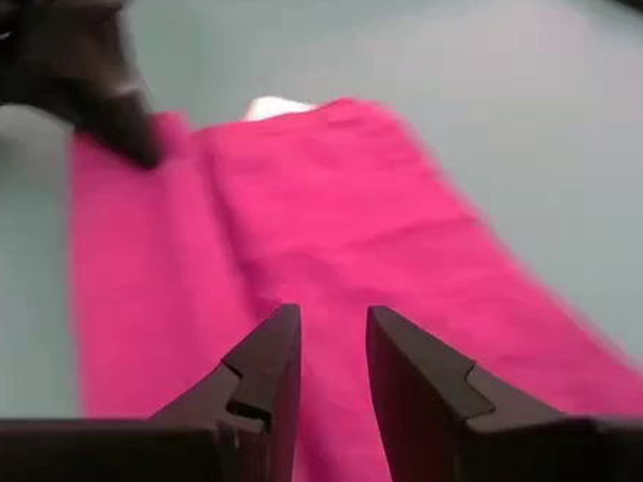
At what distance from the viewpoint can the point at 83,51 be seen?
0.217 m

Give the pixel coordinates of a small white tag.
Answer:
(279, 108)

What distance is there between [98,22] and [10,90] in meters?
0.053

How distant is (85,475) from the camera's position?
0.033 metres

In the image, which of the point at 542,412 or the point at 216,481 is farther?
the point at 542,412

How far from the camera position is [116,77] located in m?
0.228

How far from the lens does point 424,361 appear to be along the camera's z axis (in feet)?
0.251

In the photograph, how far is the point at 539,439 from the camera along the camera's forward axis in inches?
1.79

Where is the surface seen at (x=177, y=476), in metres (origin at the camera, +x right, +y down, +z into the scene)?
(-0.011, 0.018, 0.034)

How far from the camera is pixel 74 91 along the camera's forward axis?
0.218 meters

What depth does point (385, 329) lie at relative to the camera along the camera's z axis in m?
0.090

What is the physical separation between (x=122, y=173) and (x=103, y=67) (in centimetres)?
5.6

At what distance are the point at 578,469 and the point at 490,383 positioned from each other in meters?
0.030

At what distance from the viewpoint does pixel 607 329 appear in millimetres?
218

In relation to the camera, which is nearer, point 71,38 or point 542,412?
point 542,412

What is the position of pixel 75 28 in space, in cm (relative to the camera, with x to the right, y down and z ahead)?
(-11.6, -10.0, 21.1)

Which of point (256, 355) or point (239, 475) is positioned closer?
point (239, 475)

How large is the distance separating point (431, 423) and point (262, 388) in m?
0.025
